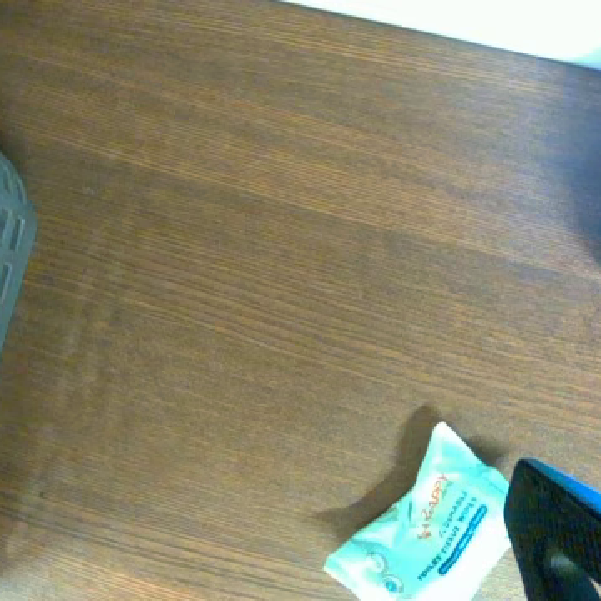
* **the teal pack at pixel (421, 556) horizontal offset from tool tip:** Right by 11.3 cm.
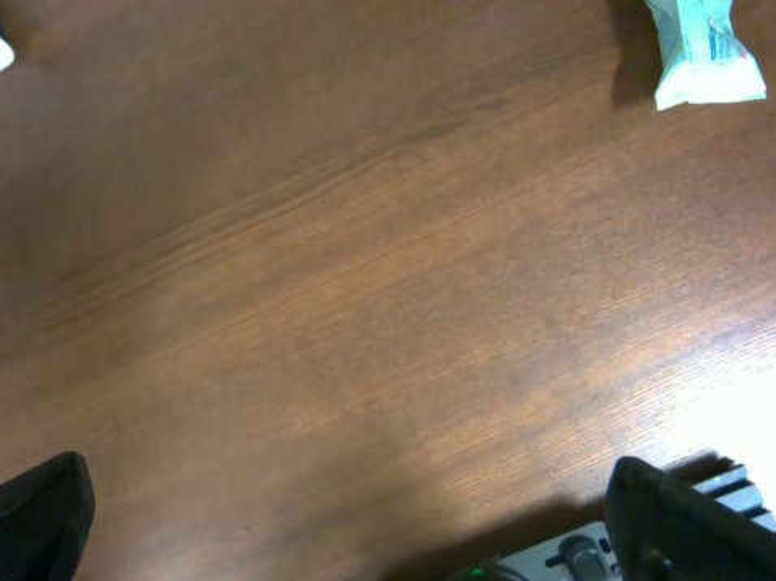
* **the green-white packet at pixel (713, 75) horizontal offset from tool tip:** Right by 26.4 cm.
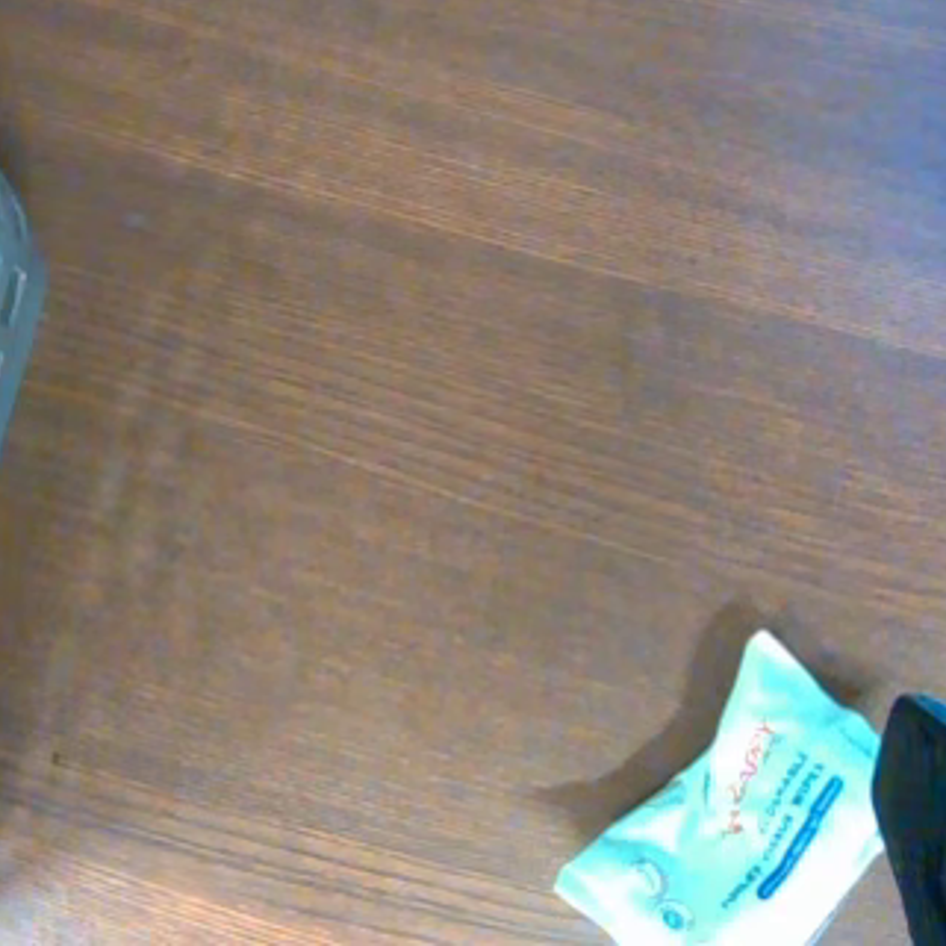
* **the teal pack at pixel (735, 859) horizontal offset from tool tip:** Right by 11.6 cm.
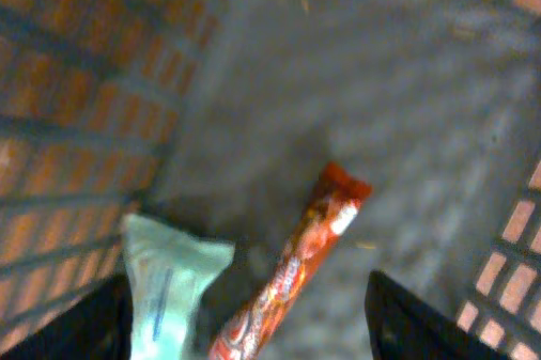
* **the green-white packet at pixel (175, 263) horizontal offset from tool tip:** Left by 5.2 cm.
